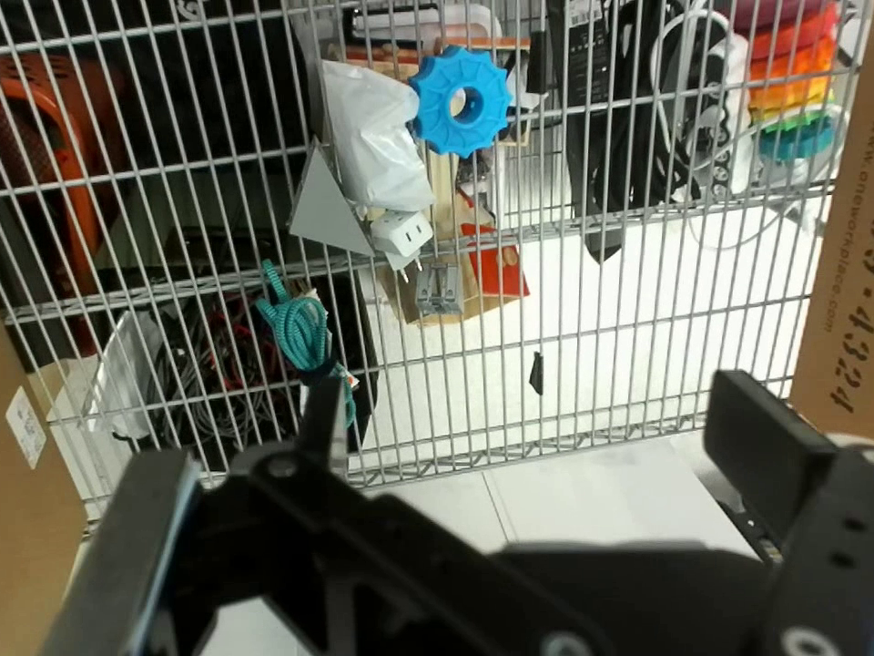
If someone pokes the right side of the blue wheel from the camera's perspective, does it slide farther or closer with respect to the flat gray triangle?
=> closer
In which direction, rightward or leftward from the camera, would a sideways sweep of the flat gray triangle bring it into contact with the blue wheel?
=> rightward
Counting pixel rows from the top of the image, which of the blue wheel or the flat gray triangle has the higher row index?
=> the flat gray triangle
